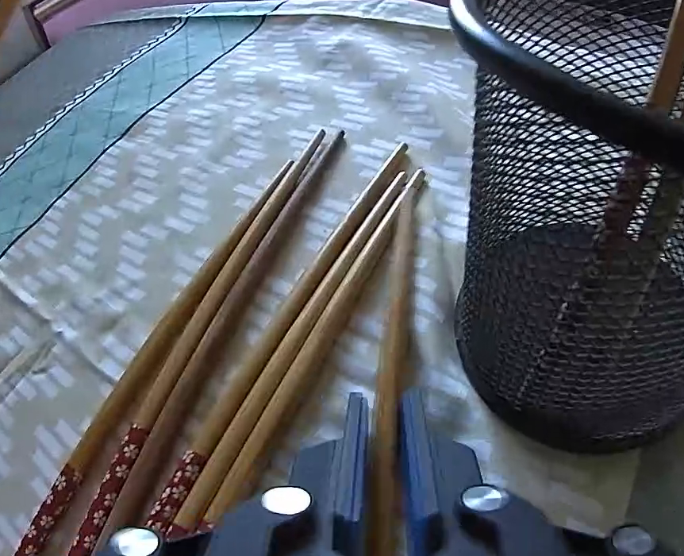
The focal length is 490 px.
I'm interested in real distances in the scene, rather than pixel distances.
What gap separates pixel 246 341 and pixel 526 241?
0.095m

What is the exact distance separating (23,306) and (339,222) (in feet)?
0.451

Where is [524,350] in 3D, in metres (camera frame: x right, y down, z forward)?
(0.039, 0.016, 0.099)

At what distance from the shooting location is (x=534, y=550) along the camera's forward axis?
0.203 ft

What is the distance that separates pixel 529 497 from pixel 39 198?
259mm

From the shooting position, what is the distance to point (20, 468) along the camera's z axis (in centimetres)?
12.9

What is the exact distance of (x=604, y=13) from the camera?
0.092m

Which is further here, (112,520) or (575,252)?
(112,520)

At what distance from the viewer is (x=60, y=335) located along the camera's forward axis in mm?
161

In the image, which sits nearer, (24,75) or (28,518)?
(28,518)

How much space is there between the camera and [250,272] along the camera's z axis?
0.163 metres

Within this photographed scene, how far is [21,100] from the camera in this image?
0.326 metres

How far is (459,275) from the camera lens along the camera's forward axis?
6.00 inches

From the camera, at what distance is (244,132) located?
0.224 meters

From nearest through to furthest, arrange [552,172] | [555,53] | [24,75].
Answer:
1. [552,172]
2. [555,53]
3. [24,75]

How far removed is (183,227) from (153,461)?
96 mm

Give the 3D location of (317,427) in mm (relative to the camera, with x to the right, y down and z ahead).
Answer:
(-7, 40, 127)
